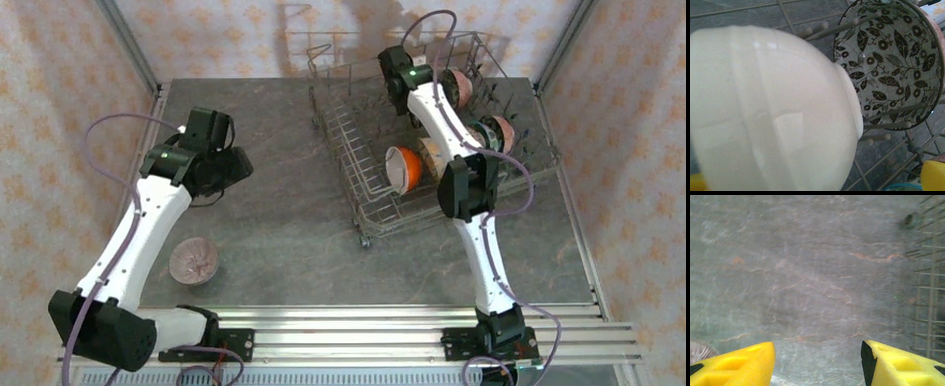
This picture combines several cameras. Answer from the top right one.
How far is the leaf-patterned bowl at pixel x=893, y=60 from the end of the gripper fingers in inches? 5.7 in
Robot, is the cream-white bowl at pixel x=771, y=111 under 0.9 in from your finger tips? no
